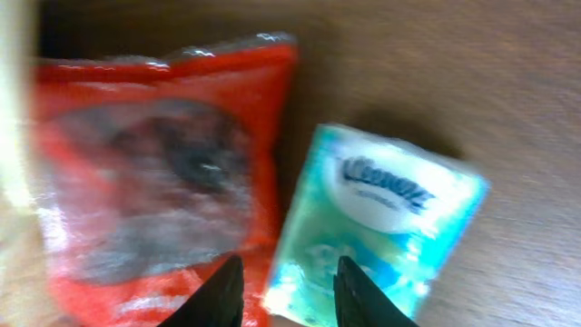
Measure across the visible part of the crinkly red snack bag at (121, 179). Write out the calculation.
Real size ≈ 9.7 cm
Endpoints: (33, 179), (274, 179)
Size in pixels = 274 − 33 = 241 px
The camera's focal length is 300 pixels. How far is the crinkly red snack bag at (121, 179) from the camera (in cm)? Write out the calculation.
Depth = focal length × real size / size in pixels = 300 × 9.7 / 241 = 12.1 cm
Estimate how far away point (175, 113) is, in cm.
10.8
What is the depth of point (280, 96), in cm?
11.1
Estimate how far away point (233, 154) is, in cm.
11.1
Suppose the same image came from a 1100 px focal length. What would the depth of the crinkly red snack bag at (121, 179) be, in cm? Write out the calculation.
Depth = focal length × real size / size in pixels = 1100 × 9.7 / 241 = 44.3 cm
